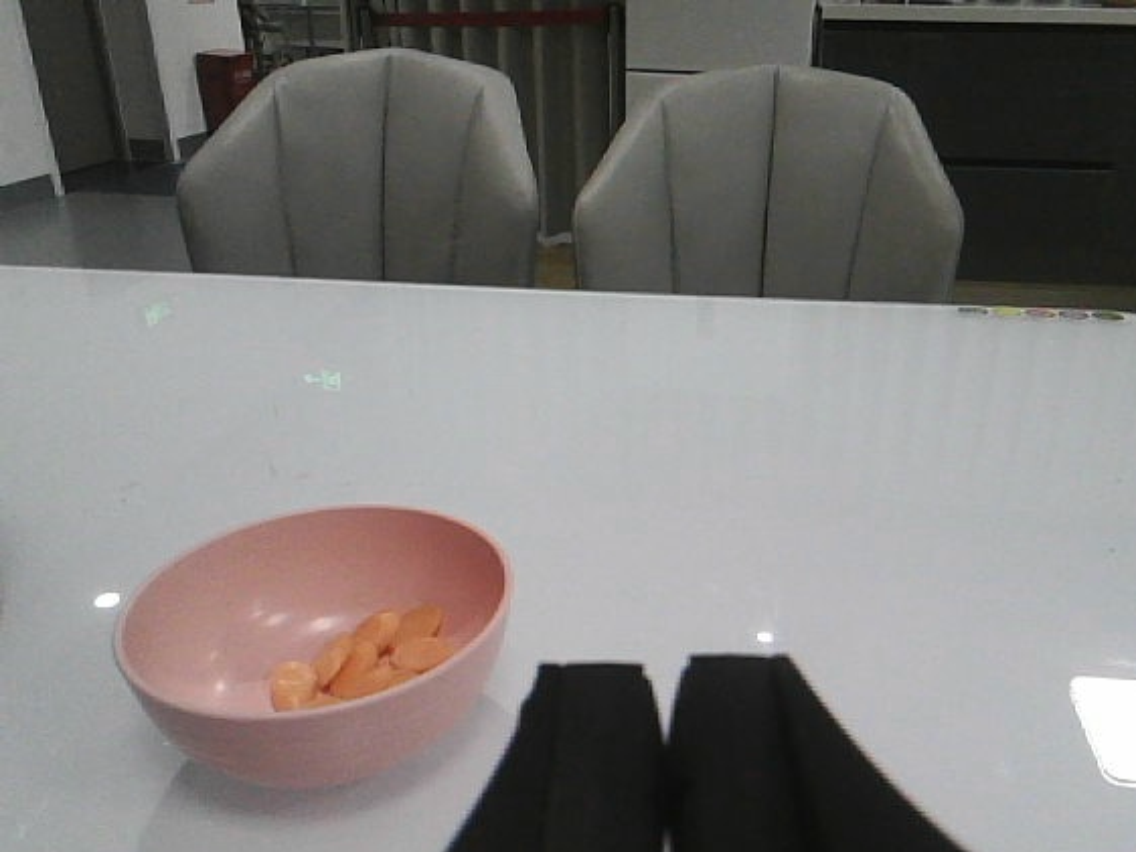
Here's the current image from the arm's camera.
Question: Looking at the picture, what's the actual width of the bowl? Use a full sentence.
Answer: Edge to edge, the bowl spans 12.3 centimeters.

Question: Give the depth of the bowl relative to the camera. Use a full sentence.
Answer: The bowl lies at roughly 39.6 centimeters from the camera.

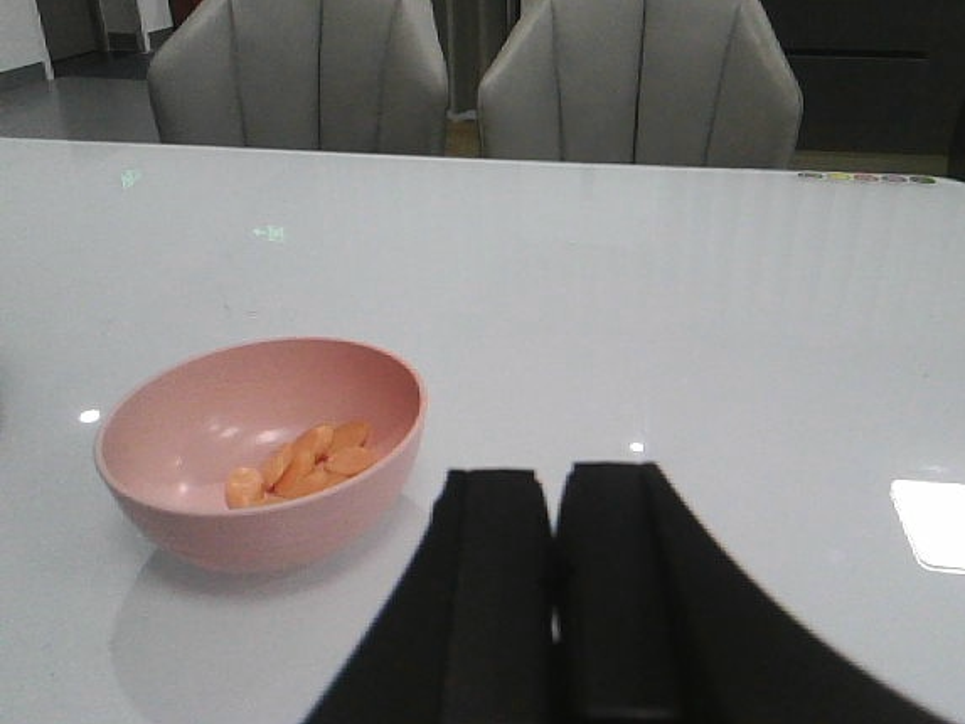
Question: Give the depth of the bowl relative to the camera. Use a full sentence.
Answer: The bowl lies at roughly 39.6 centimeters from the camera.

